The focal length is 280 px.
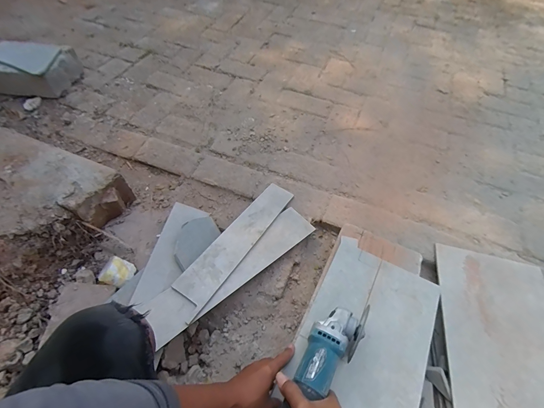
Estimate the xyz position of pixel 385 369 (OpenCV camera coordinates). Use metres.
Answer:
(0.208, 0.304, 0.520)

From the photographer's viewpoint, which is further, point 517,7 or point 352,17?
point 517,7

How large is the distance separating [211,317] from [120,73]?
116.0 cm

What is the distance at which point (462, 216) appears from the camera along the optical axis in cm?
81.4

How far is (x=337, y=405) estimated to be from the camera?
1.396ft

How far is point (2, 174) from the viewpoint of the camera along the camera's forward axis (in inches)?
29.70

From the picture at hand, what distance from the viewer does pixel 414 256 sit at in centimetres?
67.5

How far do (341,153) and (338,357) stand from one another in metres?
0.650

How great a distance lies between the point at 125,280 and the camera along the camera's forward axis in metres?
0.666

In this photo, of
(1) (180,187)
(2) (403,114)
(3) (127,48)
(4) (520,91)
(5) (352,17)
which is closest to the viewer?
(1) (180,187)

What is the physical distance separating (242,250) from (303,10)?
57.53 inches

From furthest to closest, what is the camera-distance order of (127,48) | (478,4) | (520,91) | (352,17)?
(478,4)
(352,17)
(127,48)
(520,91)

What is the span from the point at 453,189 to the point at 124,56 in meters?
1.470

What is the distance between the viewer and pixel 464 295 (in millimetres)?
676

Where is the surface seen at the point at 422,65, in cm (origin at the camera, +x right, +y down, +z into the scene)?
(67.6, -61.9, 127.1)

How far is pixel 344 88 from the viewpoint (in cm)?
118.0

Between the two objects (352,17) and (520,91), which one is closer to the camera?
(520,91)

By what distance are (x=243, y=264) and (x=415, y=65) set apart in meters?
1.196

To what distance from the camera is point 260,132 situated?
3.302ft

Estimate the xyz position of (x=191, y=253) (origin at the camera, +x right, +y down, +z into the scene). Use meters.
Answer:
(-0.207, 0.127, 0.730)

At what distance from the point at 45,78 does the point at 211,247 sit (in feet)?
3.290

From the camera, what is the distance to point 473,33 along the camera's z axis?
1500 mm

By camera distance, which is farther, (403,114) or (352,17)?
(352,17)
